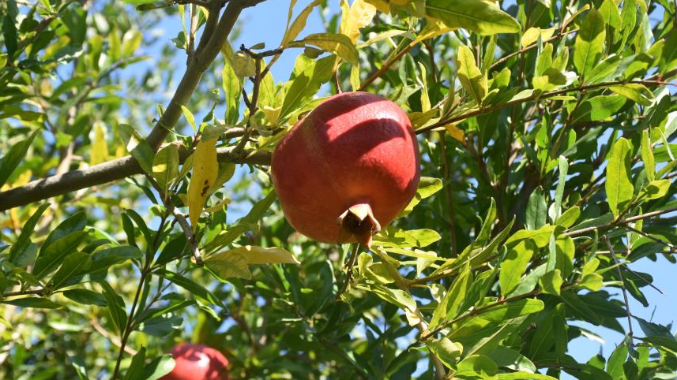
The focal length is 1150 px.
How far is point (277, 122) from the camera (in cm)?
69.9
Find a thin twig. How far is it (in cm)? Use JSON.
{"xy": [622, 286], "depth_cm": 70.5}
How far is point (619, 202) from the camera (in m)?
0.726
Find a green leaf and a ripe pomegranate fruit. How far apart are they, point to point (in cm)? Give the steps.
Green leaf: pixel (470, 15), depth: about 61.9 cm
Ripe pomegranate fruit: pixel (346, 168), depth: about 62.9 cm
Difference across the image: about 10.5 cm
Depth difference = 62.9 - 61.9 = 1.0 cm
Distance = sqrt(difference across the image^2 + depth difference^2) = sqrt(10.5^2 + 1.0^2) = 10.5 cm
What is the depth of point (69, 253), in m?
0.694
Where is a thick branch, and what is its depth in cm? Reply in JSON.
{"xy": [84, 181], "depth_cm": 75.0}
